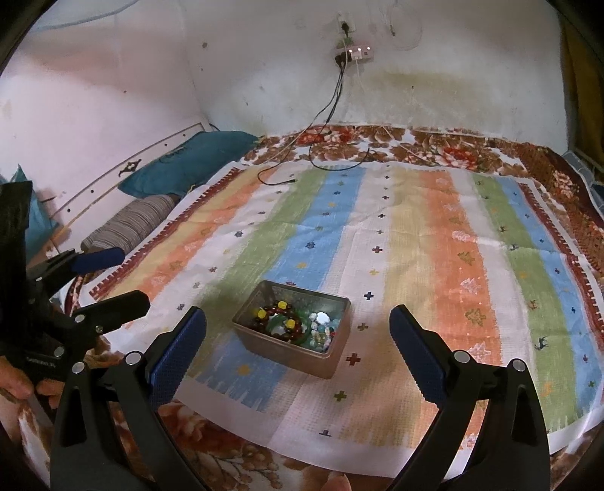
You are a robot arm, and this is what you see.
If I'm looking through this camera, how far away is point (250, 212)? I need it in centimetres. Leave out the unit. 65.1
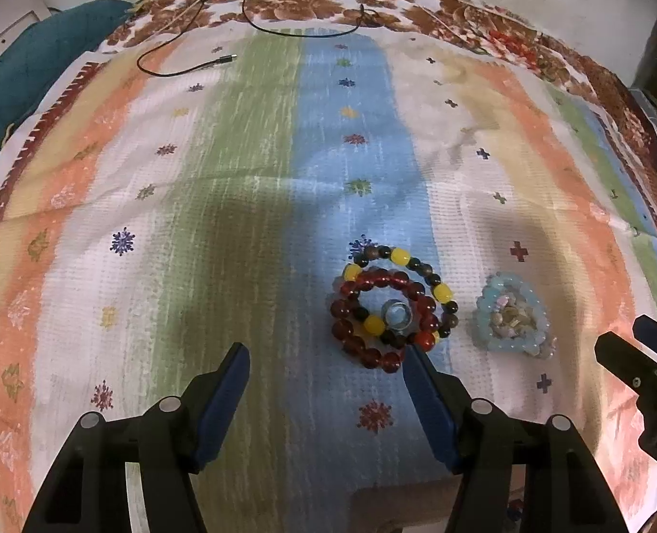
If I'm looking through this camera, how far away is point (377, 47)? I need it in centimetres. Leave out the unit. 37.2
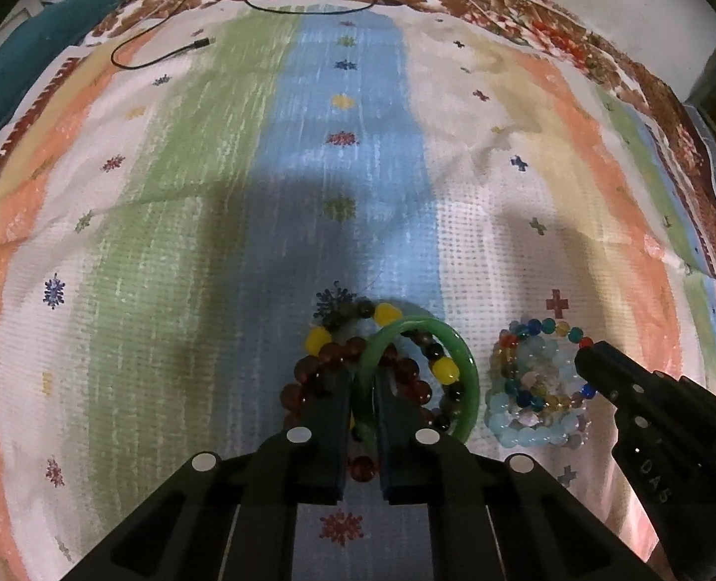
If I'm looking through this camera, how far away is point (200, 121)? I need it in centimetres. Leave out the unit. 18.9
